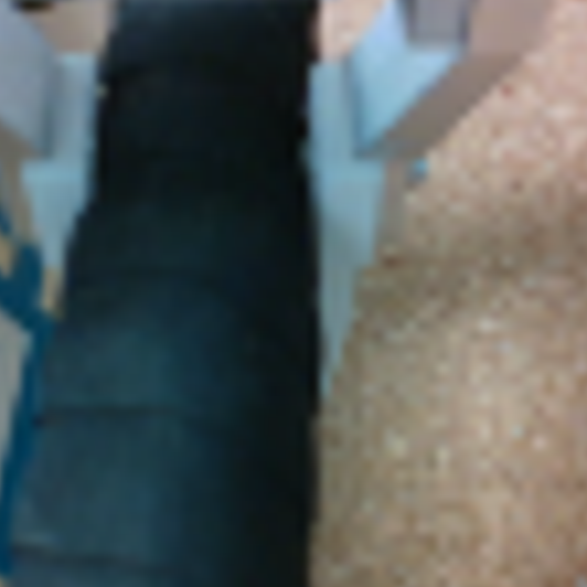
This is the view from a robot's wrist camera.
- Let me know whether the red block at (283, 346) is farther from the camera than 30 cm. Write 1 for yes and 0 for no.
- not in view
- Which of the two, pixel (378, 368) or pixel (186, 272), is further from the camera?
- pixel (378, 368)
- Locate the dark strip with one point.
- (165, 496)
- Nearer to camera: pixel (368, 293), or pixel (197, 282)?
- pixel (197, 282)
